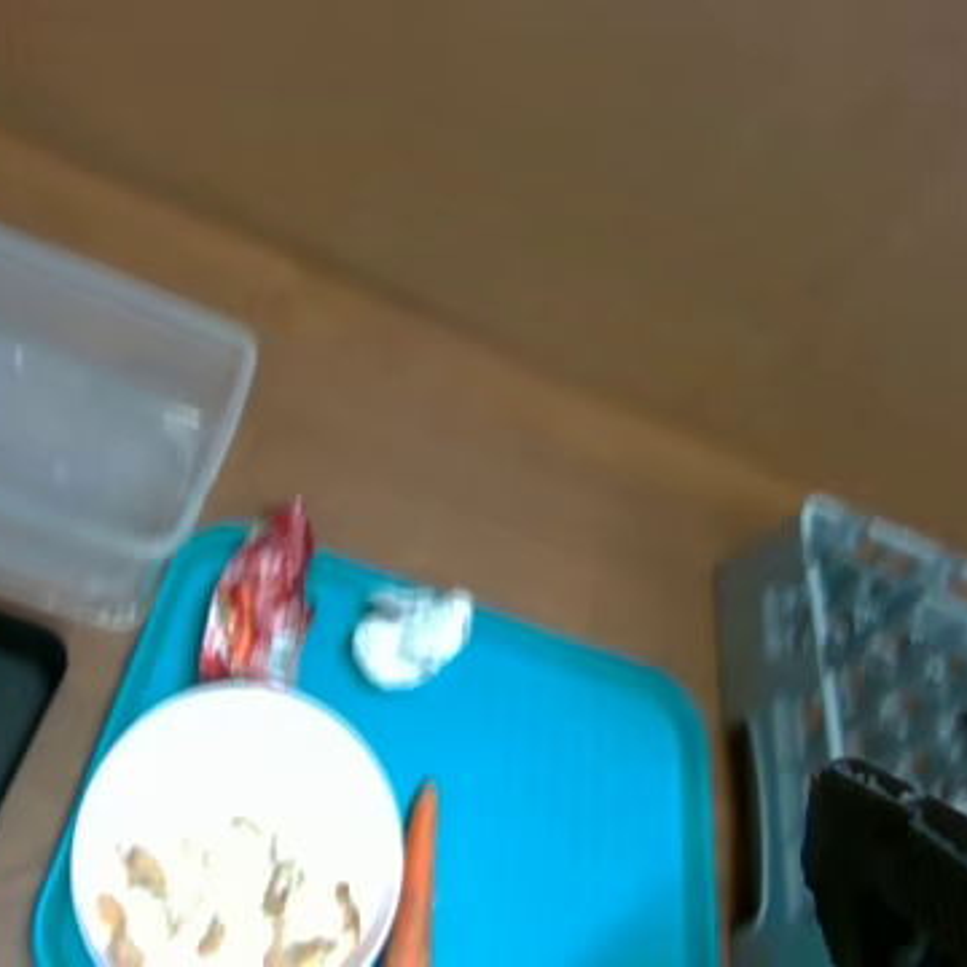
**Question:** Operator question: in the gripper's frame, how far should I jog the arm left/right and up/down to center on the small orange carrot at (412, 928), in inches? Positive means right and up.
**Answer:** [0.4, -14.5]

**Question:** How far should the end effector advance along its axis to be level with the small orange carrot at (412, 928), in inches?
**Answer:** 10.2

